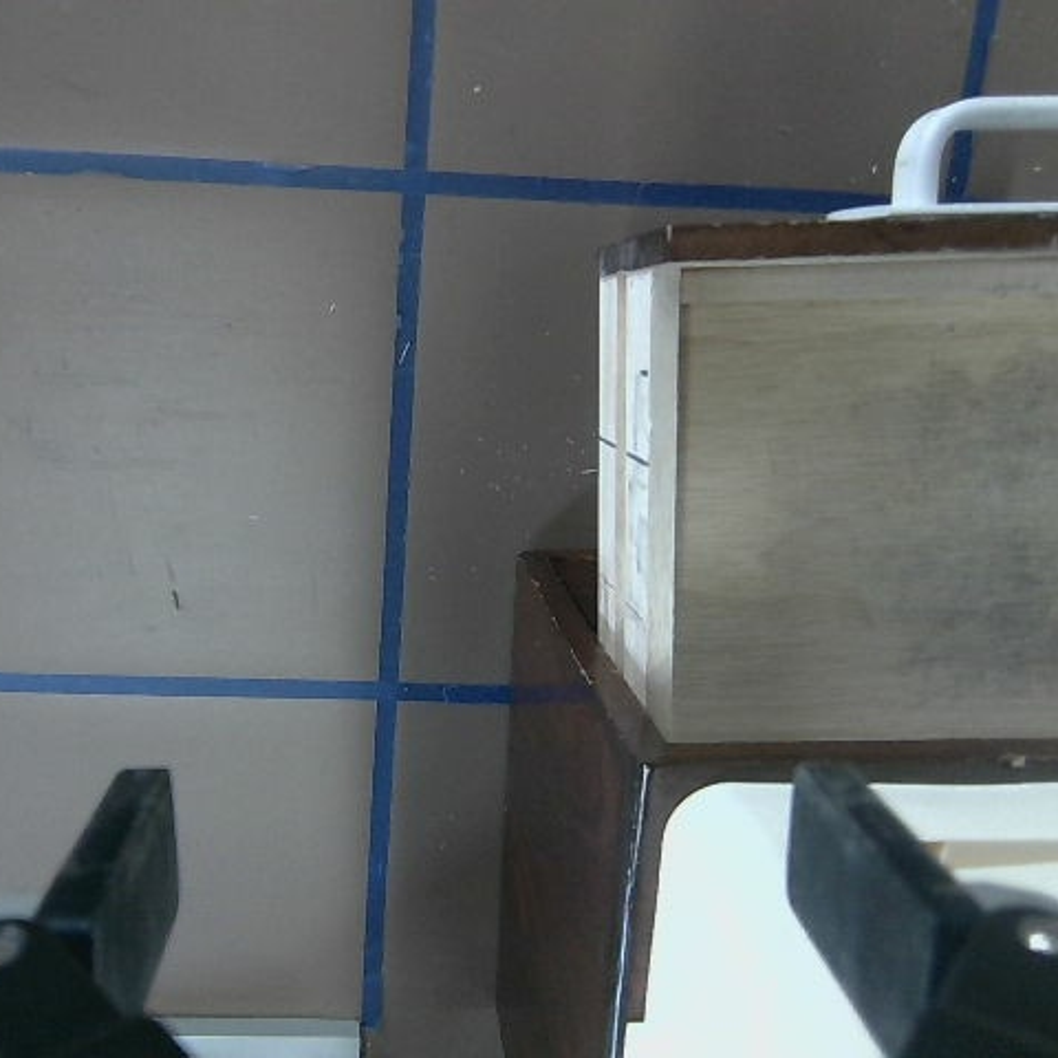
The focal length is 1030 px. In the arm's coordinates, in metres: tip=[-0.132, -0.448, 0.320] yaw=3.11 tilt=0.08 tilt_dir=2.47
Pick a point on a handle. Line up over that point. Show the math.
Handle: pixel (990, 111)
Where the gripper would land: (402, 436)
Gap right in the image ≈ 0.164 m
Gap up in the image ≈ 0.115 m
Image right, in the arm's axes = (cos(yaw), sin(yaw)) = (cos(3.11), sin(3.11)) = (-1.000, 0.032)
Image up, in the arm's axes = (-sin(yaw), cos(yaw)) = (-0.032, -1.000)
Move = gap right × image right + gap up × image up = 0.164 × (-1.000, 0.032) + 0.115 × (-0.032, -1.000) = (-0.168, -0.110) m
Goal = tip + move = (-0.132, -0.448) + (-0.168, -0.110) = (-0.300, -0.558) m
Length of the move = √((-0.168)² + (-0.110)²) = 0.201 m
Lined up already (within 0.02 m)? 0.201 ≥ 0.02, so no
